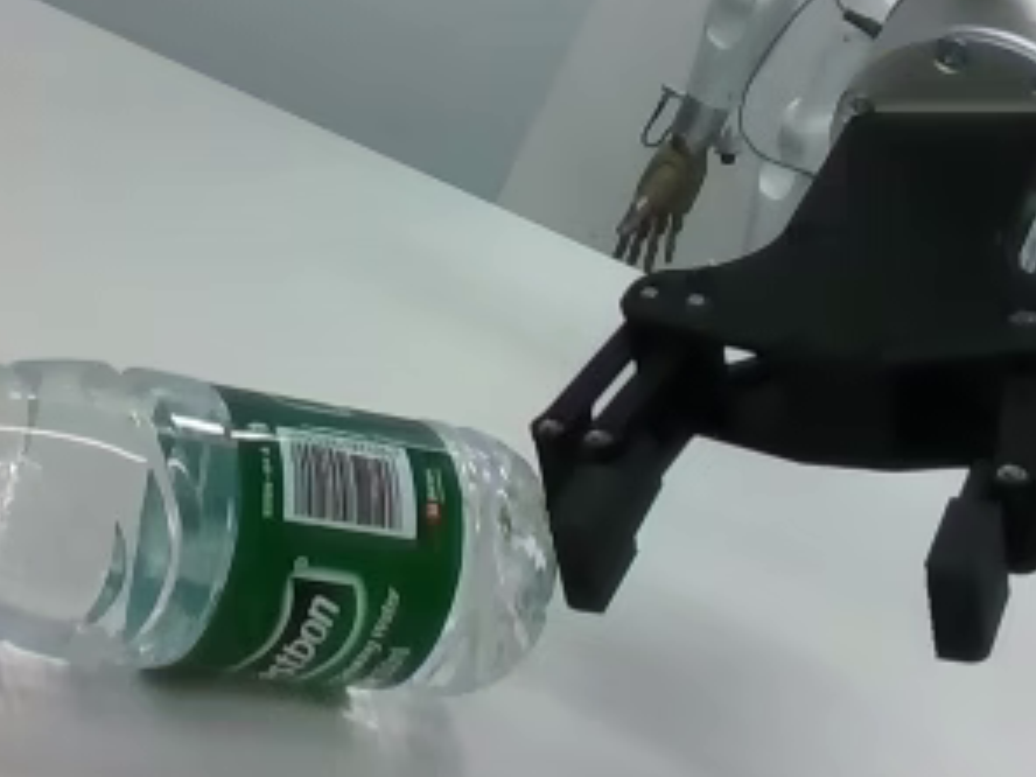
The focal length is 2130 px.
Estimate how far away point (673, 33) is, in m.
2.768
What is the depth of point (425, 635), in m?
0.444
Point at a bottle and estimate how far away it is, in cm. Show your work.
Location: (85, 512)
Opposite edges: (104, 658), (147, 374)
Size in the image = √((147 - 104)² + (658 - 374)²) = 287 px
Physical size ≈ 5.7 cm
Distance from the camera = focal length × physical size / size in the image = 2130 × 5.7 / 287 = 42.3 cm
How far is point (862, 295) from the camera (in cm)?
42.4
